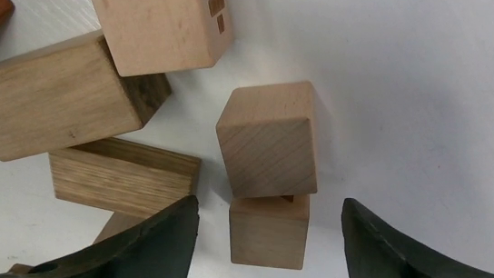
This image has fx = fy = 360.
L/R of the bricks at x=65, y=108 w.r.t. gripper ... left
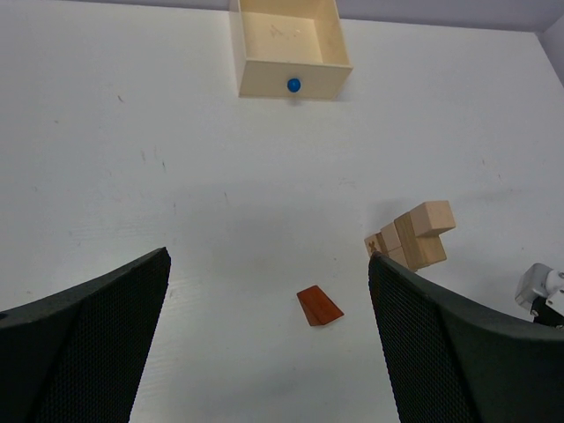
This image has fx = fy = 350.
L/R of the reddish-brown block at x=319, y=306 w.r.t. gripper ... right
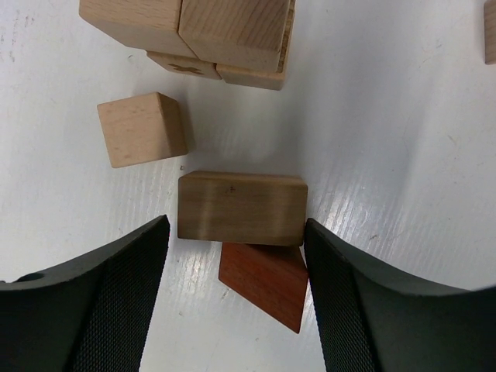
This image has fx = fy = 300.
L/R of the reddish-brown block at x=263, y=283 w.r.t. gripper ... right
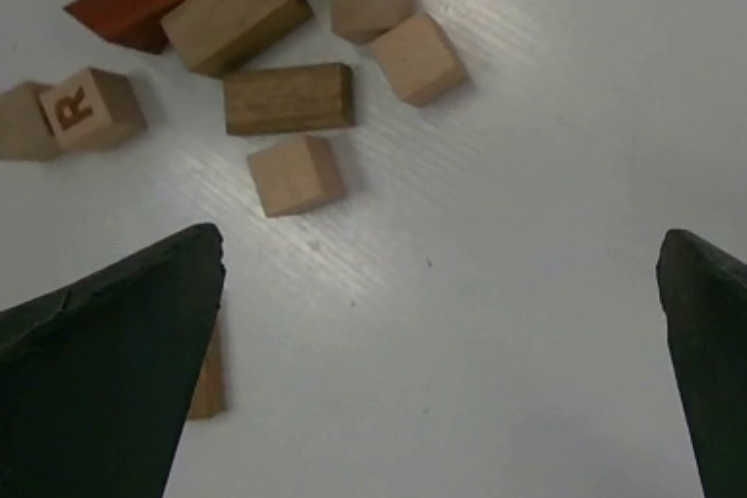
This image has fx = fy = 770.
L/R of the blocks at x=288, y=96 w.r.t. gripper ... left
